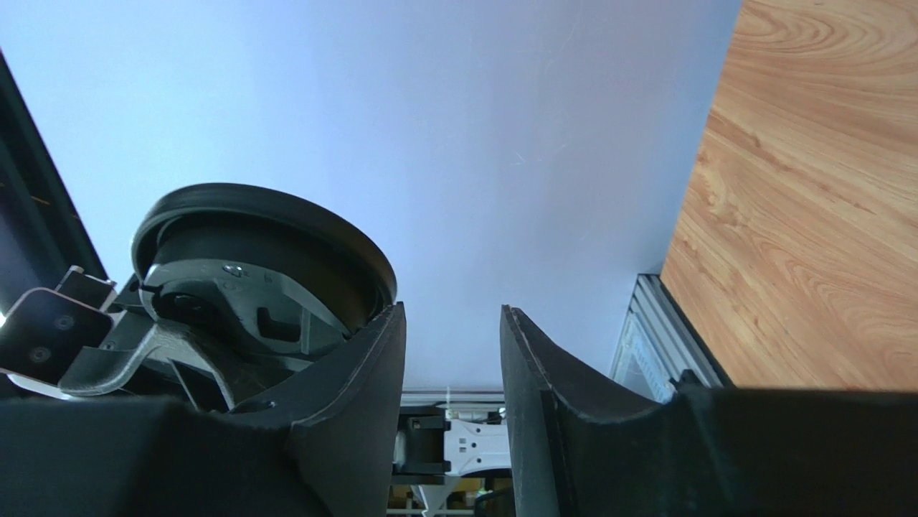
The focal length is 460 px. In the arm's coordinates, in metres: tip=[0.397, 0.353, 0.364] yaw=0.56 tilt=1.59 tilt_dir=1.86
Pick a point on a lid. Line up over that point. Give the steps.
Lid: pixel (259, 253)
Where the gripper would land: right of the image
Offset right in the image ≈ 0.013 m (as if seen from straight overhead; perspective puts the point's pixel left of the landing spot)
Offset up in the image ≈ 0.009 m
Image right, in the arm's axes = (cos(yaw), sin(yaw)) = (cos(0.56), sin(0.56)) = (0.847, 0.531)
Image up, in the arm's axes = (-sin(yaw), cos(yaw)) = (-0.531, 0.847)
Move = offset right × image right + offset up × image up = 0.013 × (0.847, 0.531) + 0.009 × (-0.531, 0.847) = (0.006, 0.015) m
Goal = tip + move = (0.397, 0.353) + (0.006, 0.015) = (0.403, 0.368) m
Distance to move = √(0.006² + 0.015²) = 0.016 m
Already lined up (within 0.02 m)? 0.016 < 0.02, so yes
